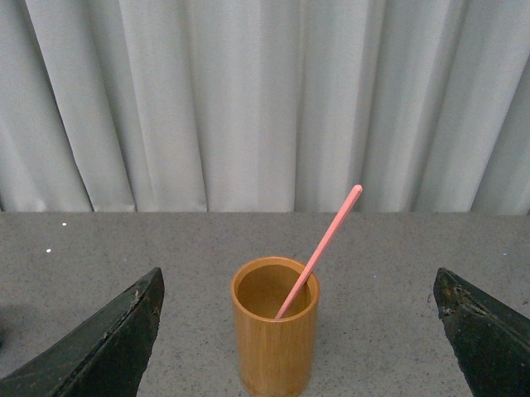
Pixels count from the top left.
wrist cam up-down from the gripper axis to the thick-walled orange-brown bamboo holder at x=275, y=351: 19 cm down
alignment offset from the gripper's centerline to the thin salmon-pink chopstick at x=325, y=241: 5 cm to the right, 11 cm down
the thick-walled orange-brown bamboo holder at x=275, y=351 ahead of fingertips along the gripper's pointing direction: 11 cm
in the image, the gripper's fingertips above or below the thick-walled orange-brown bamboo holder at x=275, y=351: above
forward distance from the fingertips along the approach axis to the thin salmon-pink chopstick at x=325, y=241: 17 cm
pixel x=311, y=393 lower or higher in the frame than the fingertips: lower
